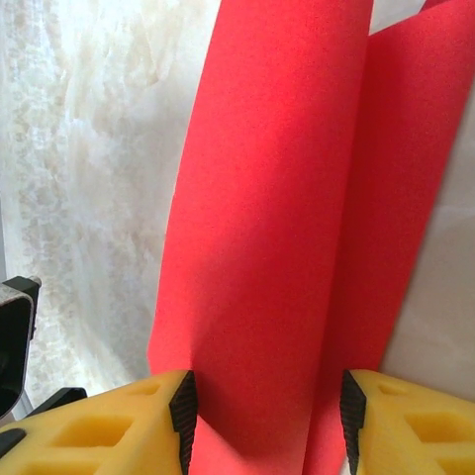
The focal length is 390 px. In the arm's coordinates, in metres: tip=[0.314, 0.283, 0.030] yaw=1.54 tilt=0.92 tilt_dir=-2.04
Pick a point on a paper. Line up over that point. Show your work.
Paper: at (257, 272)
Spot straight below the gripper: (283, 383)
Gap right in the picture ~ -0.005 m
Gap up in the picture ~ 0.028 m
Picture right, in the arm's axes = (cos(yaw), sin(yaw)) = (cos(1.54), sin(1.54)) = (0.031, 1.000)
Picture up, in the arm's axes = (-sin(yaw), cos(yaw)) = (-1.000, 0.031)
Move = gap right * picture right + gap up * picture up = -0.005 * (0.031, 1.000) + 0.028 * (-1.000, 0.031) = (-0.028, -0.004) m
Goal = tip + move = (0.314, 0.283) + (-0.028, -0.004) = (0.286, 0.279) m
Distance to move = sqrt((-0.028)**2 + (-0.004)**2) = 0.028 m
Lined up before moving (within 0.02 m)? 0.028 >= 0.02, so no
